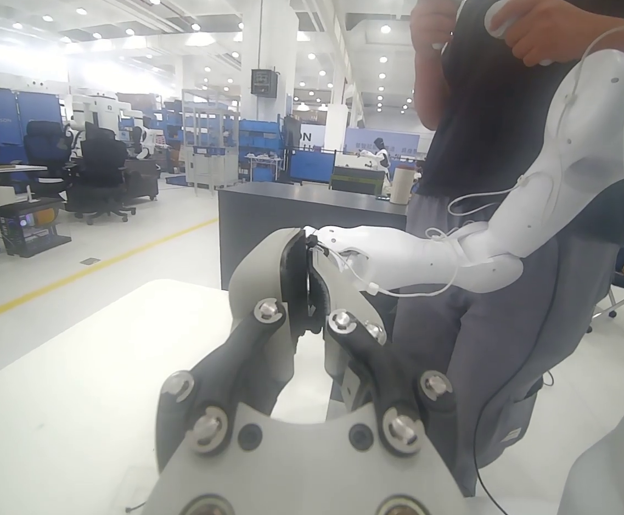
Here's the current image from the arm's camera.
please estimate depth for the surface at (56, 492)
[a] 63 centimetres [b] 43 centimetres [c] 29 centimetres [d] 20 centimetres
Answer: c
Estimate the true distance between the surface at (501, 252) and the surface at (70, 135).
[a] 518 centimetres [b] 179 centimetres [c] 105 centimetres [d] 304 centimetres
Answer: a
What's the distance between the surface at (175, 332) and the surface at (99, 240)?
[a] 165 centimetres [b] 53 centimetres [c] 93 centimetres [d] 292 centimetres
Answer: d
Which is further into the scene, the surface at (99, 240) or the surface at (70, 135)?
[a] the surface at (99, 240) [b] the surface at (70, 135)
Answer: b
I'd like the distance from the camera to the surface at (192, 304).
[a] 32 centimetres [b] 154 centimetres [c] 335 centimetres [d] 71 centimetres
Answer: d
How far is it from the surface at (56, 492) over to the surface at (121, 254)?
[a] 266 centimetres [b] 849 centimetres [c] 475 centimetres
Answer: a
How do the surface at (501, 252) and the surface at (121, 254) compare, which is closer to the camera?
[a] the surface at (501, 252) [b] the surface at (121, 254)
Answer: a
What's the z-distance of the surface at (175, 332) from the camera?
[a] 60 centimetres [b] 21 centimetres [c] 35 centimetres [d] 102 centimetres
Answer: a
